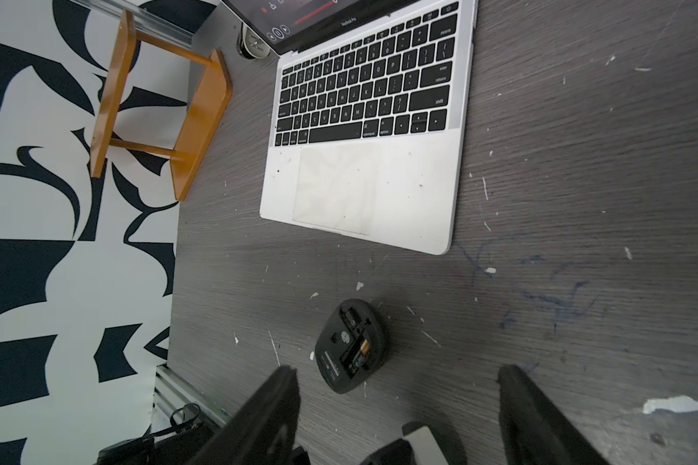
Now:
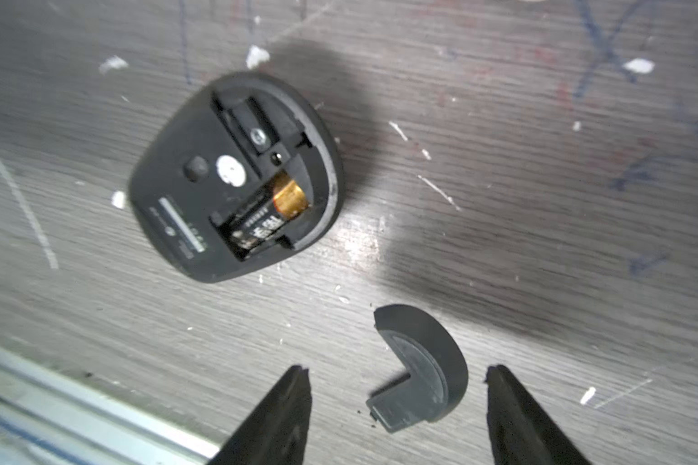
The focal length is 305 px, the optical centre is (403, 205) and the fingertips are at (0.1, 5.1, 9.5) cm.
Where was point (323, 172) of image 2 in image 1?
[374, 334]
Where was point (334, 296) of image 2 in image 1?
[396, 402]
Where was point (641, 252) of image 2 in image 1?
[525, 363]
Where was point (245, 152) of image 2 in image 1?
[349, 329]
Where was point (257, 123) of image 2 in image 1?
[352, 317]
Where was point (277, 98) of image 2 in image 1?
[359, 306]
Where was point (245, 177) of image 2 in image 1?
[349, 339]
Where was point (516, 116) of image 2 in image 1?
[452, 298]
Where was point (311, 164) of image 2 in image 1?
[370, 331]
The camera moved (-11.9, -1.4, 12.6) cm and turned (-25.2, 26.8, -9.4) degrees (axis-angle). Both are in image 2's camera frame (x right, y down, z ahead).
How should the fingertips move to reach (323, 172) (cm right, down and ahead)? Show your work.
Match in image 1: (374, 334)
Lens distortion: small
Corrected for the turn = (374, 334) rotated by (25.2, -26.8, 9.4) degrees = (206, 181)
Parallax in x = 206 - 323 = -117 px
Pixels from centre = 206 - 403 = -197 px
Depth = (focal length × move right - pixels from centre × move ahead) / parallax = (305 × (-11.9) - (-197) × 12.6) / (-117) = (-3629.5 - (-2482.2)) / (-117) = -1147.3 / (-117) = 9.8 cm
Right of the camera = (x - centre x) × depth / focal length = (323 - 403) × 9.8 / 305 = -2.6 cm
Down from the camera = (y - centre y) × depth / focal length = (172 - 205) × 9.8 / 305 = -1.1 cm
Offset = (right, down, depth) - fingertips = (-2.6, -1.1, 9.8) - (0.1, 5.1, 9.5) = (-2.7, -6.2, 0.3) cm
Is that point where the fingertips would close? no
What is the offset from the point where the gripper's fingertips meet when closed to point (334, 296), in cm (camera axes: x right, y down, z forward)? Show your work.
Match in image 1: (396, 402)
Lens distortion: small
Corrected for the turn = (396, 402) rotated by (25.2, -26.8, 9.4) degrees = (231, 244)
Parallax in x = 231 - 334 = -103 px
Pixels from centre = 231 - 403 = -172 px
Depth = (focal length × move right - pixels from centre × move ahead) / parallax = (305 × (-11.9) - (-172) × 12.6) / (-103) = (-3629.5 - (-2167.2)) / (-103) = -1462.3 / (-103) = 14.2 cm
Right of the camera ≈ -3.2 cm
Down from the camera ≈ 3.9 cm
Offset = (right, down, depth) - fingertips = (-3.2, 3.9, 14.2) - (0.1, 5.1, 9.5) = (-3.3, -1.2, 4.7) cm
Is that point where the fingertips would close? no
